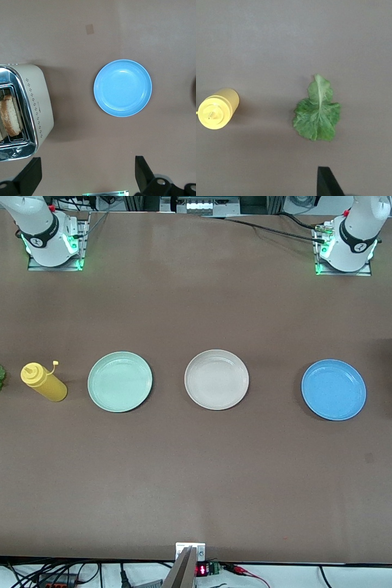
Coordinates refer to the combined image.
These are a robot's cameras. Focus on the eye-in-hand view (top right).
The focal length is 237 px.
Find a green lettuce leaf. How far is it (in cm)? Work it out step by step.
Location: (315, 113)
Opposite edges: (309, 139), (327, 80)
Size in pixels = √((327 − 309)² + (139 − 80)²) = 62 px
Actual size ≈ 15.8 cm
Depth = focal length × actual size / size in pixels = 237 × 15.8 / 62 = 60.4 cm
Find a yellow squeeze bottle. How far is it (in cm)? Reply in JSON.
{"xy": [218, 110], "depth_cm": 43.8}
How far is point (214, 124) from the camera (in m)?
0.447
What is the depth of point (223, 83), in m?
0.605
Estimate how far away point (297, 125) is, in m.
0.607
